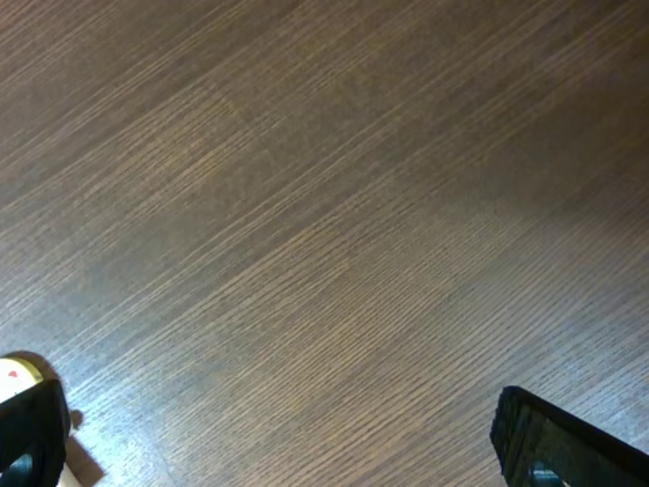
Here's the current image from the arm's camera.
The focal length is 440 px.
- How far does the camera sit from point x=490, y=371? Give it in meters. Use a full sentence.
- From where the picture was taken, point x=490, y=371 is about 0.268 meters away.
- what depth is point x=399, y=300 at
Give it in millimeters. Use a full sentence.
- The camera sees point x=399, y=300 at a depth of 269 millimeters.
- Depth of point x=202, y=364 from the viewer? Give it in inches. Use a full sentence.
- Seen from the camera, point x=202, y=364 lies at a depth of 10.5 inches.
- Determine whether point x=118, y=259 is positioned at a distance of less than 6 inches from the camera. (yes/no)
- No.
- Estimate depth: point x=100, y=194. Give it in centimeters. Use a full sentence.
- The range from the camera to point x=100, y=194 is 27.1 centimeters.
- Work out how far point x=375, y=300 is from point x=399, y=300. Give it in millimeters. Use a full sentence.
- The real-world distance between point x=375, y=300 and point x=399, y=300 is approximately 15 millimeters.
